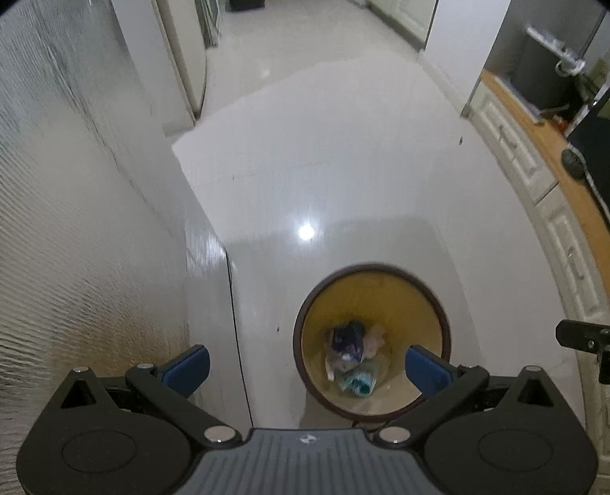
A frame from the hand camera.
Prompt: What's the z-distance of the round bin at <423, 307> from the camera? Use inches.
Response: 18.7 in.

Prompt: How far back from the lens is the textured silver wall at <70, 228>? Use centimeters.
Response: 14.1 cm.

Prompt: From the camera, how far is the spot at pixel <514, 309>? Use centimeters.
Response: 69.7 cm.

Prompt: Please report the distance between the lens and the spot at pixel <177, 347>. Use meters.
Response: 0.278 m.

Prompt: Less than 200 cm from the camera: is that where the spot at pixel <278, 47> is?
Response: Yes.

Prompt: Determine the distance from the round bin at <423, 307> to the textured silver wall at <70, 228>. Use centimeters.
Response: 49.7 cm.

